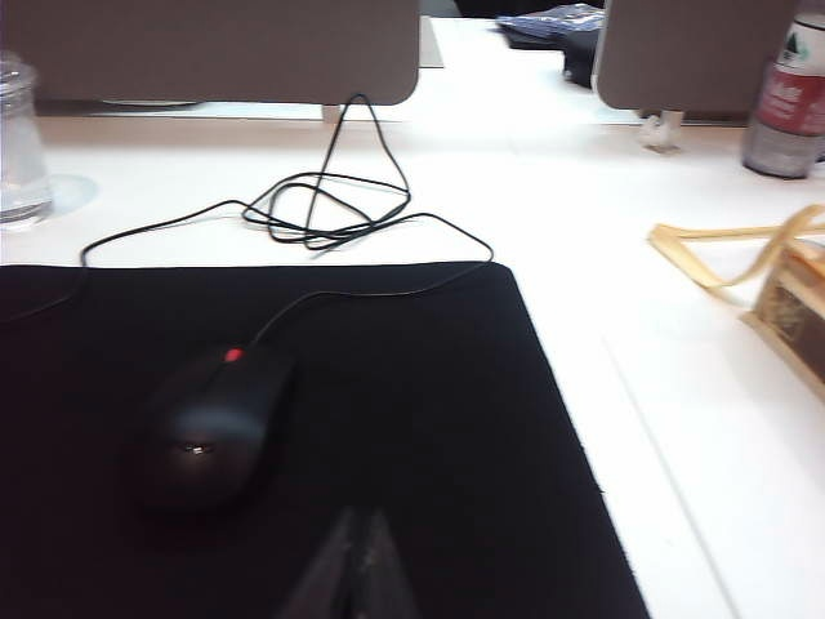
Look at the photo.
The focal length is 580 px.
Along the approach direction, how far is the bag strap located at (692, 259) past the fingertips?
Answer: About 13.0 inches along the axis.
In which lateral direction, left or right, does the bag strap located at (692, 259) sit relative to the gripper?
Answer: Going by the photo, right.
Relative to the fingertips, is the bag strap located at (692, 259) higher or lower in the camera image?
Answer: In the camera image, the bag strap located at (692, 259) appears higher than the fingertips.
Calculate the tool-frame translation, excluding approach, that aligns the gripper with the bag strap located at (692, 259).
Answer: Move 8.0 inches to the right and 4.5 inches down.
